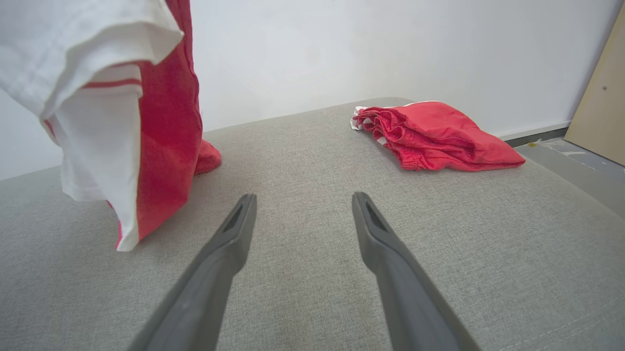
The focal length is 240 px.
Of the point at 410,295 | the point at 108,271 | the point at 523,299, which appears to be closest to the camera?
the point at 410,295

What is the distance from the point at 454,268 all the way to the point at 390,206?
7.7cm

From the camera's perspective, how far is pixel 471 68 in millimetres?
669

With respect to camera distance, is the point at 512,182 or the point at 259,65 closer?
the point at 512,182

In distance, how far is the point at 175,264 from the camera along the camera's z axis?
210mm

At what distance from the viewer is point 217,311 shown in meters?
0.066

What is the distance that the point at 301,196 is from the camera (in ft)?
0.851

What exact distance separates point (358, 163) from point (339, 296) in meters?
0.169

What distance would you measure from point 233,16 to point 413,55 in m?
0.460

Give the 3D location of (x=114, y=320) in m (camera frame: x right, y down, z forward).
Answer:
(-0.157, 0.101, 0.181)

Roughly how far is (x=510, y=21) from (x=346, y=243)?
82.5 centimetres

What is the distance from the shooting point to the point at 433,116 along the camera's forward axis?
0.308 meters

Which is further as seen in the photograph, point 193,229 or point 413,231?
point 193,229

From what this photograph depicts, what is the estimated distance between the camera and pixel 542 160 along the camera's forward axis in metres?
0.754

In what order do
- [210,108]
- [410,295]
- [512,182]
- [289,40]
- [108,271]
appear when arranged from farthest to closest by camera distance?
[210,108] → [289,40] → [512,182] → [108,271] → [410,295]

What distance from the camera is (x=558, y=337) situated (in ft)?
0.477

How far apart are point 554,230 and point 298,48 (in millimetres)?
593

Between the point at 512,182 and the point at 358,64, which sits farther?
the point at 358,64

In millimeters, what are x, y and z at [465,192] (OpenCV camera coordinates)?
(156, -1, 241)

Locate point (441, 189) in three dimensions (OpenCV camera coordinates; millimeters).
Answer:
(134, -4, 247)

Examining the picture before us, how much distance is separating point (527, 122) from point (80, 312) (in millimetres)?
1179

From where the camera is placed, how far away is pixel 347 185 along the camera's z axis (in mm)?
264

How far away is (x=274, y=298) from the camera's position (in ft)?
0.596
